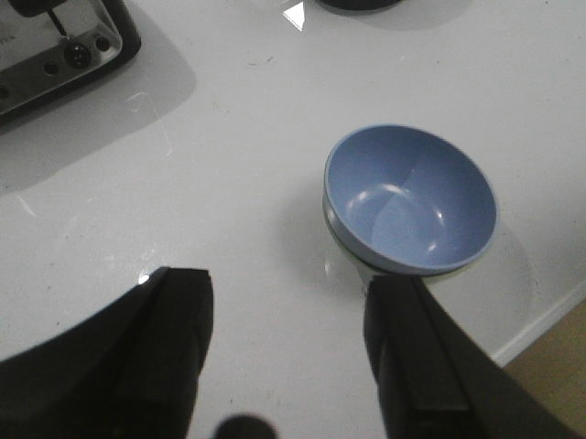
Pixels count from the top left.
| estimated depth of pixel (x=133, y=59) | 55.7 cm |
| farther of pixel (x=249, y=270) and pixel (x=152, y=307) | pixel (x=249, y=270) |
| farther one between pixel (x=34, y=100) and pixel (x=50, y=349) | pixel (x=34, y=100) |
| range to pixel (x=304, y=341) | 35.6 cm |
| pixel (x=309, y=133) camera distance | 46.9 cm |
| Distance (pixel (x=152, y=307), pixel (x=133, y=59)) | 52.7 cm |
